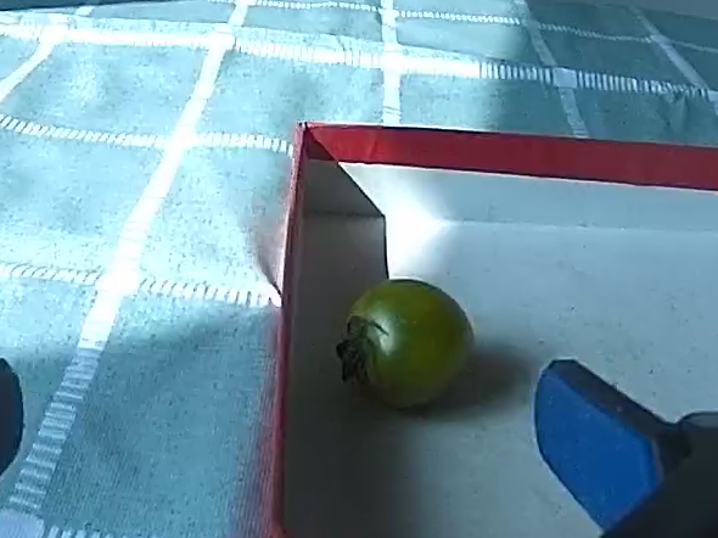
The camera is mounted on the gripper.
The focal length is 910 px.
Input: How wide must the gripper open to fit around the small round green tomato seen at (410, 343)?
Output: 0.034 m.
